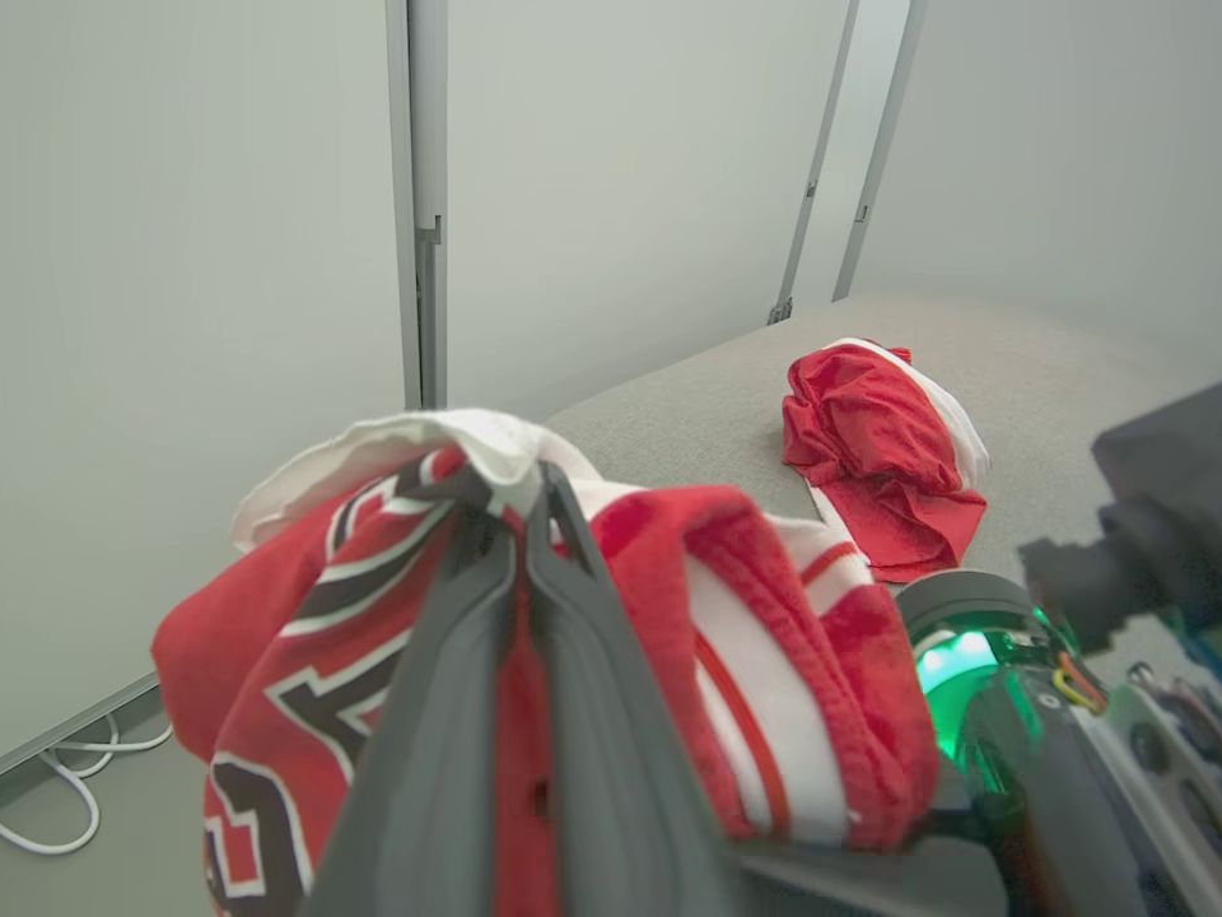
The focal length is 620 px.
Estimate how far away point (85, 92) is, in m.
0.44
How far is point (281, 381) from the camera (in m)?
0.64
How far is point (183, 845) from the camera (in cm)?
57.1
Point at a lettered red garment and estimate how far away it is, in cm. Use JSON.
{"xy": [884, 447], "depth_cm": 42.9}
